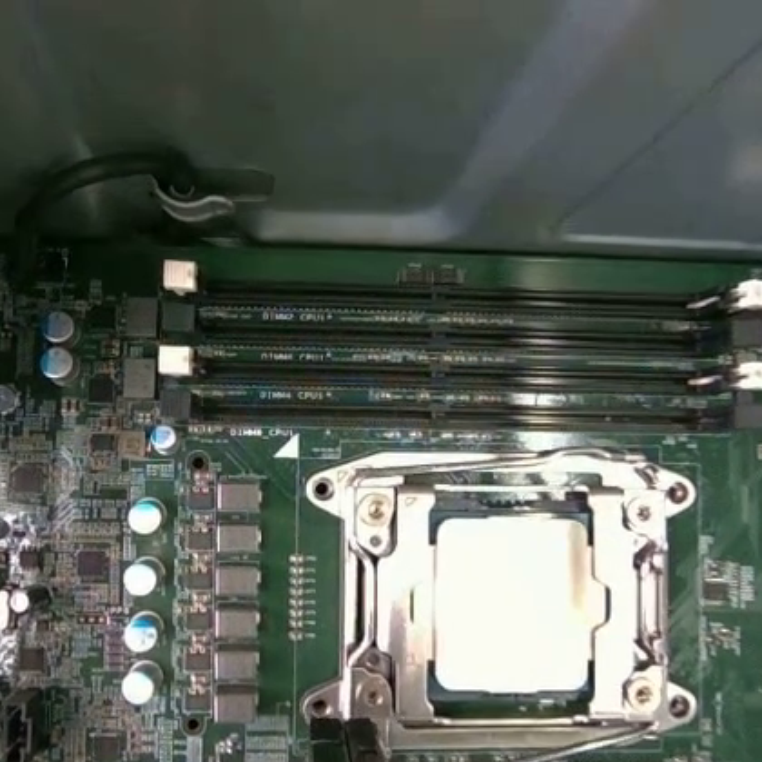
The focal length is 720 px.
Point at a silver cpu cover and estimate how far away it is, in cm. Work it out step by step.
Pixel: (505, 576)
Opposite edges: (342, 601), (667, 599)
Size in pixels = √((667 − 342)² + (601 − 599)²) = 325 px
True size ≈ 8.3 cm
Depth = focal length × true size / size in pixels = 720 × 8.3 / 325 = 18.4 cm
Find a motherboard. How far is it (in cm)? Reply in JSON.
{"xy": [496, 507], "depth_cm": 18.1}
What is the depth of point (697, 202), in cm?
15.9
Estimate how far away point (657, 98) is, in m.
0.12
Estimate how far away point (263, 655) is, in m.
0.18
